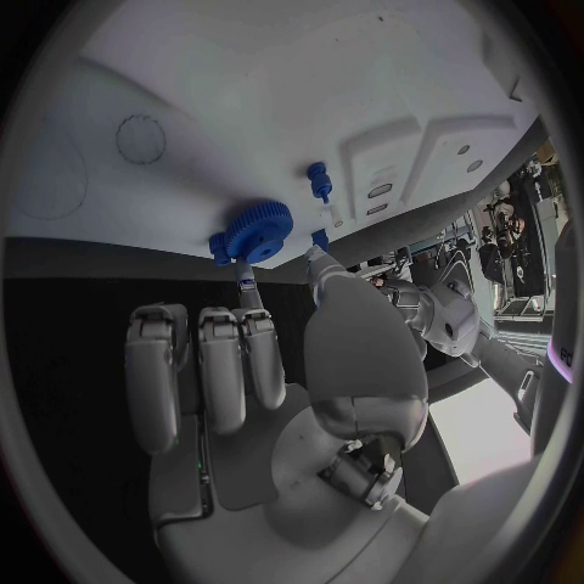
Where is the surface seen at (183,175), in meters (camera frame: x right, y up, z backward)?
(-0.056, 0.050, -0.068)

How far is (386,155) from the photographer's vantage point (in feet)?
0.267

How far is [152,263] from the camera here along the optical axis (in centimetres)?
13.6

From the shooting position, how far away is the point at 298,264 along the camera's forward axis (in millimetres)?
340

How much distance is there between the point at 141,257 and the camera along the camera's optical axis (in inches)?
4.58

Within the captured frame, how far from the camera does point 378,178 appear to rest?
0.105 metres

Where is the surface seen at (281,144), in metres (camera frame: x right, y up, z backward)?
(-0.003, 0.063, -0.074)

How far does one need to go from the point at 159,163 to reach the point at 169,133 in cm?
1.6

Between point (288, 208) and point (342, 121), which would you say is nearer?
point (342, 121)

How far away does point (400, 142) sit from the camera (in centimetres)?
7.1

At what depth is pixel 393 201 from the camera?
146 mm

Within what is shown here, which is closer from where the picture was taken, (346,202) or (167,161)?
(167,161)

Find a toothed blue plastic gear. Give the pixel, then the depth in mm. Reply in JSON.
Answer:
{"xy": [257, 230], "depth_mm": 122}

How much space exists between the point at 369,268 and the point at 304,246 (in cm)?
134.9

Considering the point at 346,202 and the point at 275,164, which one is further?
the point at 346,202

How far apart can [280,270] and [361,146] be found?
0.272m

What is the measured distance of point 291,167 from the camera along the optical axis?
0.091 m

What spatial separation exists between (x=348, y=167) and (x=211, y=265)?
0.184 m
